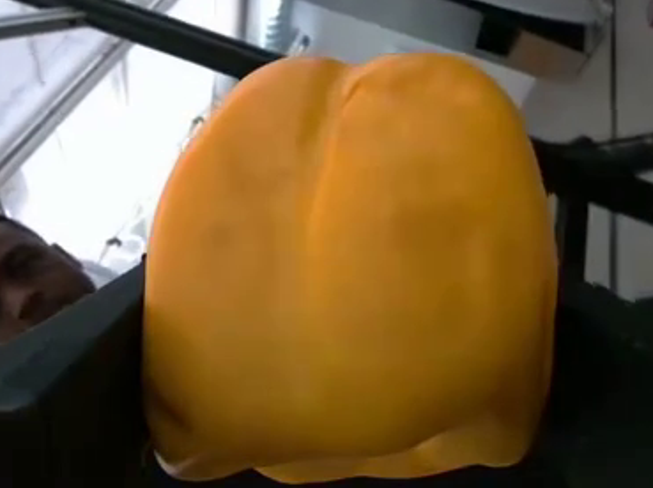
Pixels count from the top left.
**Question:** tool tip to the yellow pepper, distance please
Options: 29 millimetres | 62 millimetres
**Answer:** 29 millimetres

